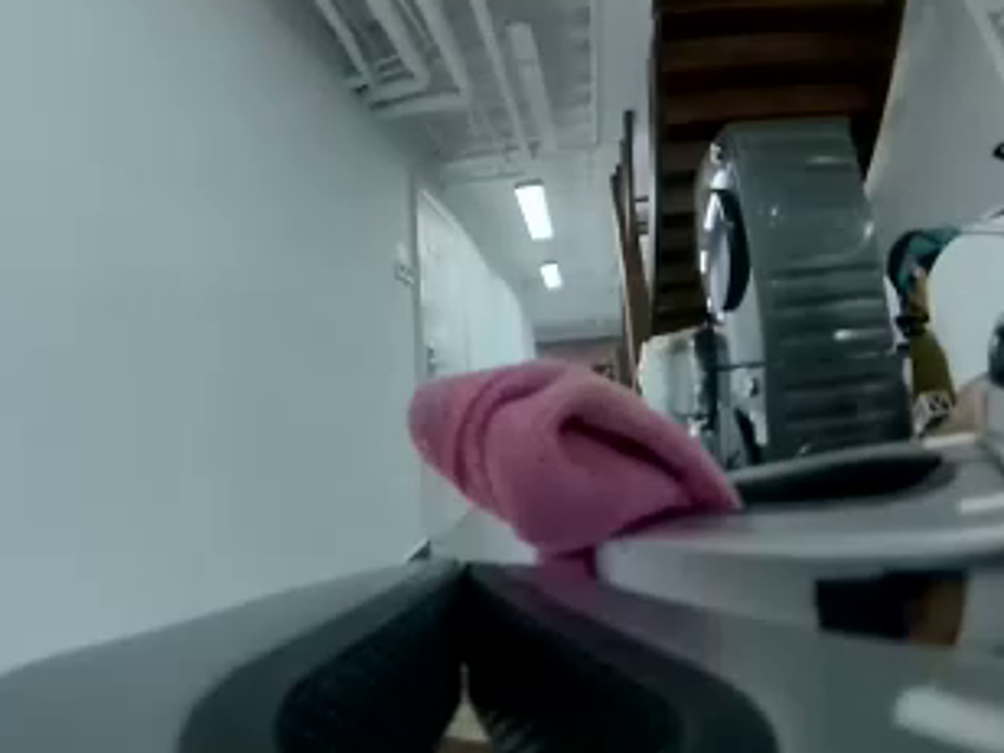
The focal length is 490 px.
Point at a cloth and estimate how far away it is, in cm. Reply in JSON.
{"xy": [555, 451], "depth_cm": 10.2}
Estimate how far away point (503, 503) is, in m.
0.107
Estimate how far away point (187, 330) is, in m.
1.037
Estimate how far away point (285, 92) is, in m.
1.518
